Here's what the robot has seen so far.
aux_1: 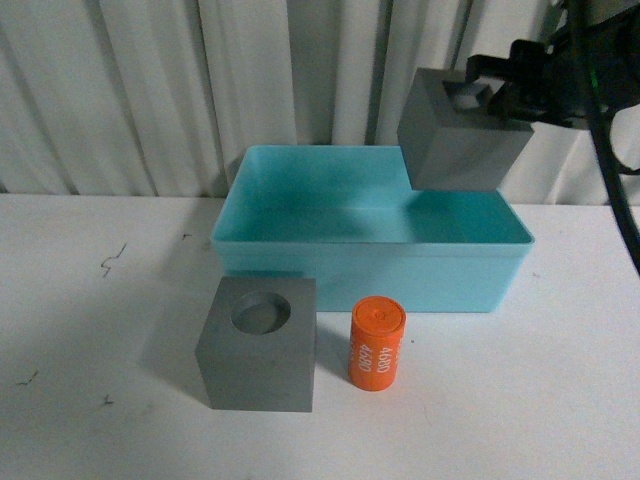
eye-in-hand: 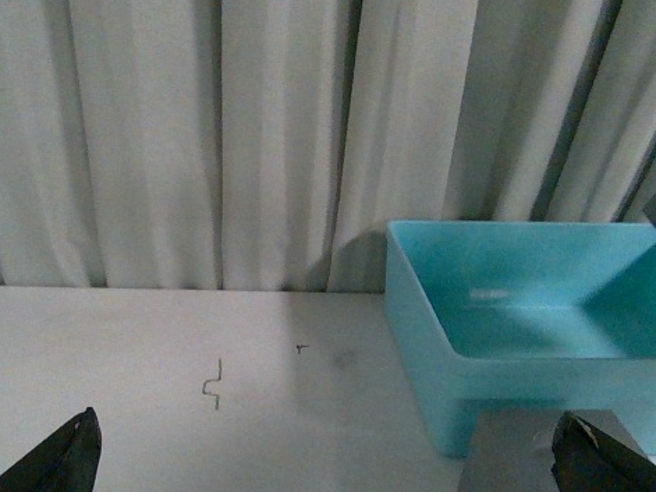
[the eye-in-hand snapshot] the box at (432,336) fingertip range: 347 mm
